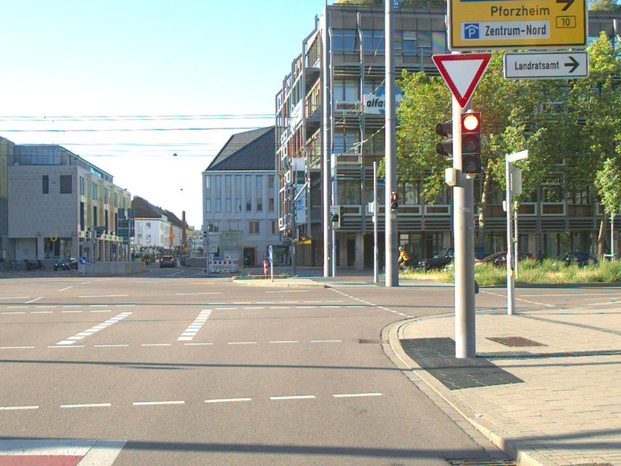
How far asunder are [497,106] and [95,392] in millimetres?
50775

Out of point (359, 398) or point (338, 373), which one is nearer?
point (359, 398)

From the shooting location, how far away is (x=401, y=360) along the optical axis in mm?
11143

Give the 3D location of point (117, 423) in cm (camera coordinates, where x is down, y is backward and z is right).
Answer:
(159, -703, -170)

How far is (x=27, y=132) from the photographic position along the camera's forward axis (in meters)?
35.9

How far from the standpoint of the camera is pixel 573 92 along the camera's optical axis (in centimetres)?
5942

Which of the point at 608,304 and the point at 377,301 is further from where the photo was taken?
the point at 377,301

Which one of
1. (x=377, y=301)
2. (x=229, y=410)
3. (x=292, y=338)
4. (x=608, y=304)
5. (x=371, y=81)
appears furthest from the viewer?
(x=371, y=81)

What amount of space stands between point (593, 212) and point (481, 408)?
6611 cm

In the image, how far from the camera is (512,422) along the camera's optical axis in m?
7.13

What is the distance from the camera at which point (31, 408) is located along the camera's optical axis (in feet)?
24.6

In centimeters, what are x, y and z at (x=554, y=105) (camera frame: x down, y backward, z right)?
(-1045, -7009, 2104)

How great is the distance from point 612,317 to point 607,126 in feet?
139

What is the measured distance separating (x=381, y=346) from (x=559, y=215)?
60.5m

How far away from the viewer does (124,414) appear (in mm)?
7363

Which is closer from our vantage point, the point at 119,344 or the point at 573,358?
the point at 573,358

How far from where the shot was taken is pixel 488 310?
782 inches

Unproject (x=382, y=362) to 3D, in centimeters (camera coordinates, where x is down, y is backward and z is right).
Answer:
(167, -1093, 98)

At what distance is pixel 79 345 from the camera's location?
1249 cm

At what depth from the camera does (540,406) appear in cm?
772

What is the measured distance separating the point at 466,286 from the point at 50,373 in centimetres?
2088

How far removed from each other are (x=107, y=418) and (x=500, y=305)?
1628cm

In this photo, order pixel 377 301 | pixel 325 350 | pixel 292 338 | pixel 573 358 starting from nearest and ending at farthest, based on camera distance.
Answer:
pixel 573 358 → pixel 325 350 → pixel 292 338 → pixel 377 301
